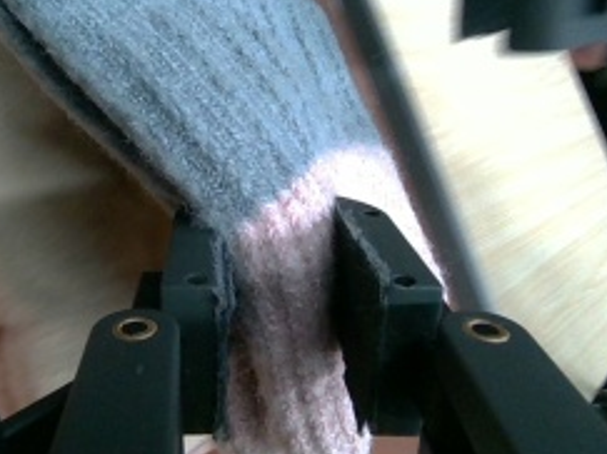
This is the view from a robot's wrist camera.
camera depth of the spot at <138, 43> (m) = 0.086
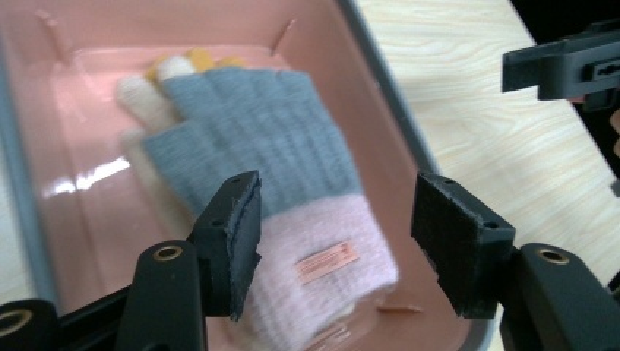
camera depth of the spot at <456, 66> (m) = 0.424
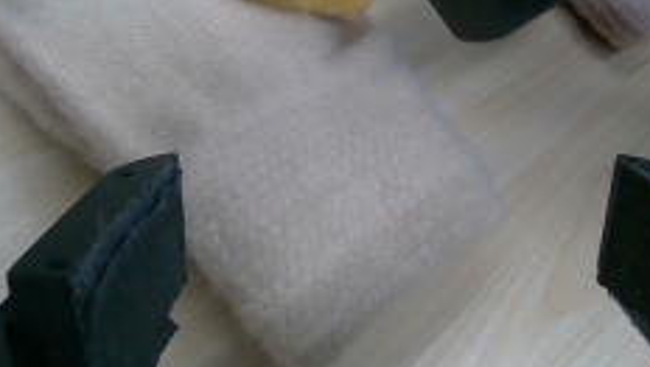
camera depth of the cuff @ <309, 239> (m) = 0.127
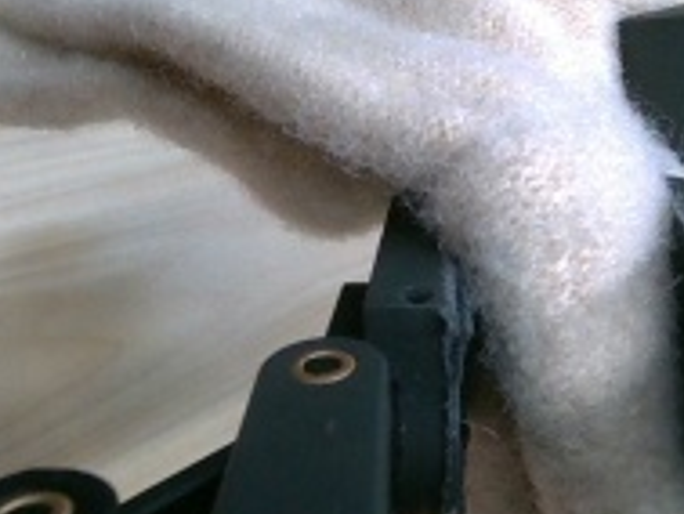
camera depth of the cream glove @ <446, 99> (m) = 0.087
